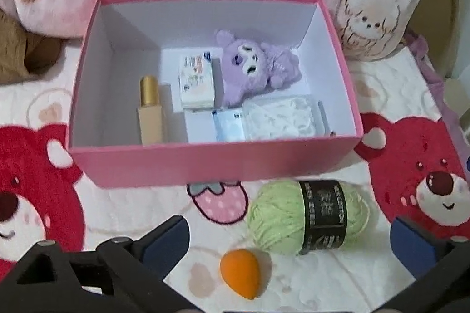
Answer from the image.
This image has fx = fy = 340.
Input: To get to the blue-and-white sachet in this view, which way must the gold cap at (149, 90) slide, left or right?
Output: Right
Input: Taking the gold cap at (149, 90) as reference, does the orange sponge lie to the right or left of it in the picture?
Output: Right
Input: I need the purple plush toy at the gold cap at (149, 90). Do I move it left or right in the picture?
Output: Left
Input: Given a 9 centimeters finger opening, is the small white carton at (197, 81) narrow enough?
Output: Yes
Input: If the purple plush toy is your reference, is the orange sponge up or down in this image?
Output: Down
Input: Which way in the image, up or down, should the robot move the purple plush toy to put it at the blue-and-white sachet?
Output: Down
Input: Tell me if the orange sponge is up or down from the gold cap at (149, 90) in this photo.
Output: Down
